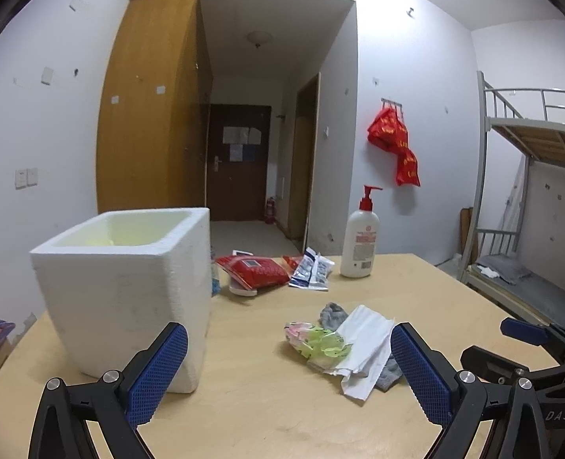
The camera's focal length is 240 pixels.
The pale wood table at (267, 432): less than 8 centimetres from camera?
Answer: no
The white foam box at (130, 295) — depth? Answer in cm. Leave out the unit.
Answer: 16.1
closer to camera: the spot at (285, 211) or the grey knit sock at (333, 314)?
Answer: grey knit sock at (333, 314)
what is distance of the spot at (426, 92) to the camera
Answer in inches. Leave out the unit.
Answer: 62.7
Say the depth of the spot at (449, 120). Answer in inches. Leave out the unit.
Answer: 67.0
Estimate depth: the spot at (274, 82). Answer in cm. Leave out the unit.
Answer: 370.3
